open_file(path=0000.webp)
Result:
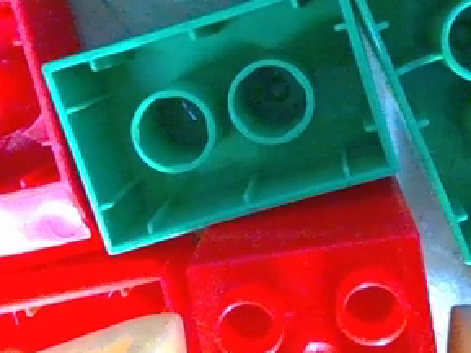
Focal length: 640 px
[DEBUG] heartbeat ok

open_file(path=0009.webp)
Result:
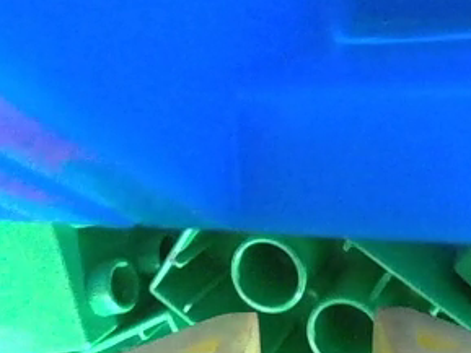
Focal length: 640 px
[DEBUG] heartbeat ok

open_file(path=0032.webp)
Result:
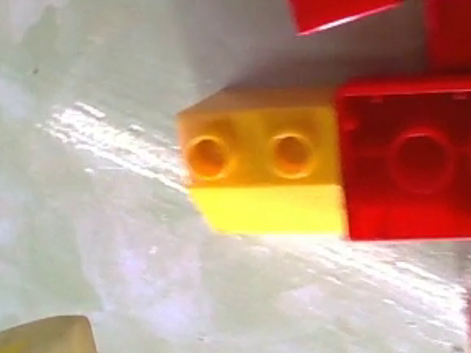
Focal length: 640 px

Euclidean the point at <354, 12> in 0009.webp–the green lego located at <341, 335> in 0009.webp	5.6cm.
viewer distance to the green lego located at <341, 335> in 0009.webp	10.9cm.
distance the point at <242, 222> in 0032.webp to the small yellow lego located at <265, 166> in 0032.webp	1.8cm.
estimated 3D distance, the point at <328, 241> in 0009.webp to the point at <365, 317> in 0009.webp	1.5cm.
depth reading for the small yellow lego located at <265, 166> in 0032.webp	12.4cm.
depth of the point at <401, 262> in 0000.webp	8.4cm.
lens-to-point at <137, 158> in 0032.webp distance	16.5cm.
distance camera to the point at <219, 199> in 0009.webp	6.7cm.
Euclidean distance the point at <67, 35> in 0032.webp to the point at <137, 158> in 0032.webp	3.6cm.
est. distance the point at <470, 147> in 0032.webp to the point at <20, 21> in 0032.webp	11.4cm.
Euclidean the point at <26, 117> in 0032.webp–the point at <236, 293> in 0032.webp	7.1cm.
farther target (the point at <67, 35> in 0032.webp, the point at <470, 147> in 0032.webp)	The point at <67, 35> in 0032.webp.
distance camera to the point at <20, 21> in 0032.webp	16.3cm.
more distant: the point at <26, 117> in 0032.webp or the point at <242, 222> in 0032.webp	The point at <26, 117> in 0032.webp.
